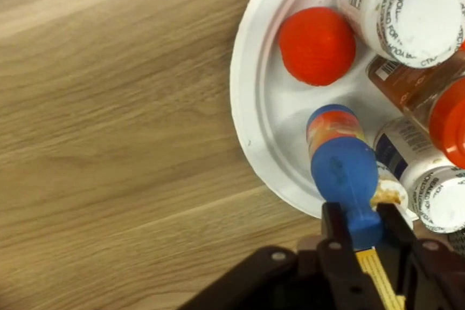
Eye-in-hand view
The round orange plushie at column 317, row 42 — how wide is it in reality? Answer in metres. Digits only. 0.042
Need to know the nearer one: the white plate at column 273, row 102 or the blue bottle at column 343, row 157. blue bottle
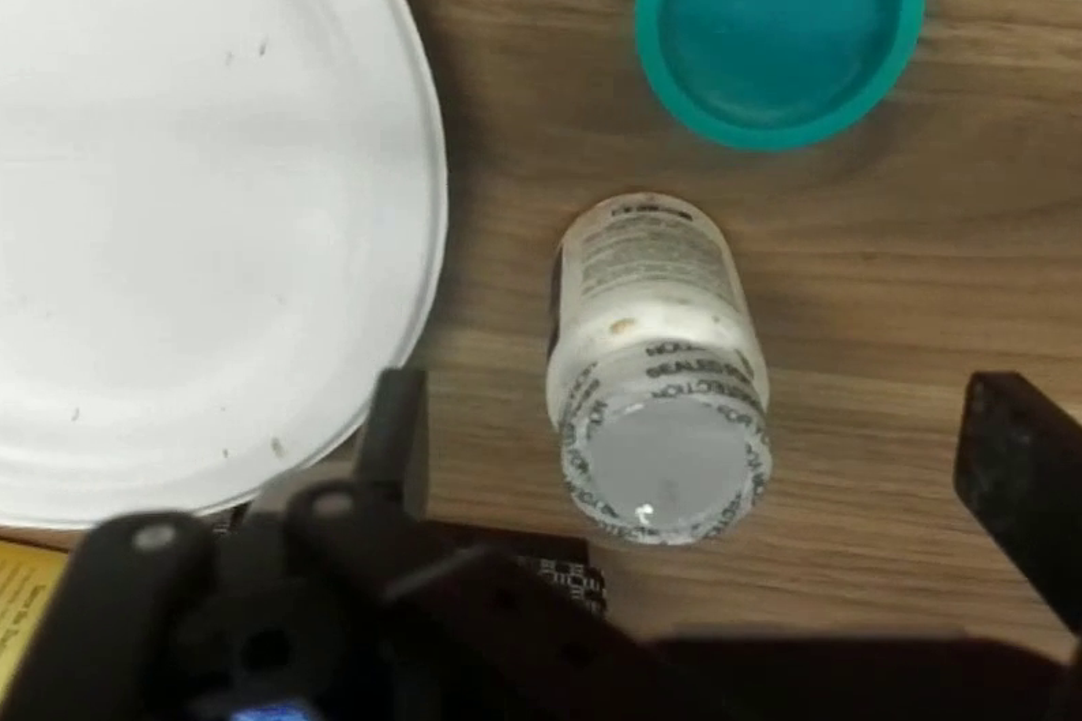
The white bottle at column 658, row 389 — how wide is it in reality? Answer in metres. Digits only. 0.043
Need to know the nearer one: the white bottle at column 658, row 389 or the white plate at column 41, row 141. white bottle
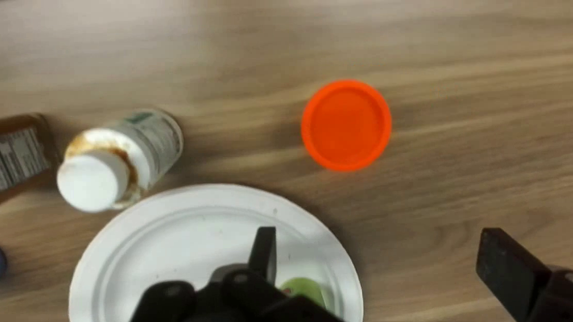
The orange lid at column 345, row 120 — how wide is it in reality? Answer in metres. Digits only. 0.050
Need to know the nearer one: the white bottle at column 120, row 155 or the white plate at column 182, row 234. white bottle
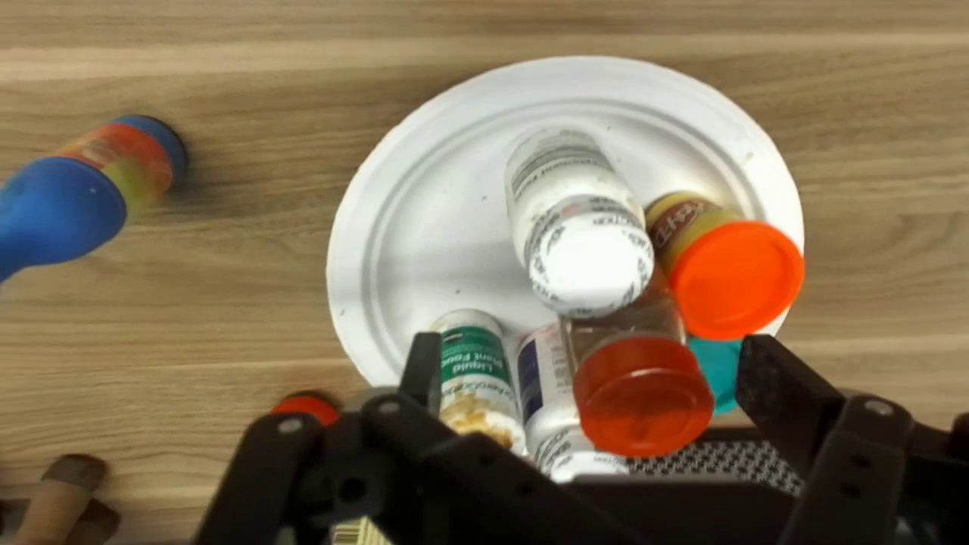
Need to know the nearer one: the white plate at column 422, row 262 or the blue bottle at column 72, row 197. blue bottle
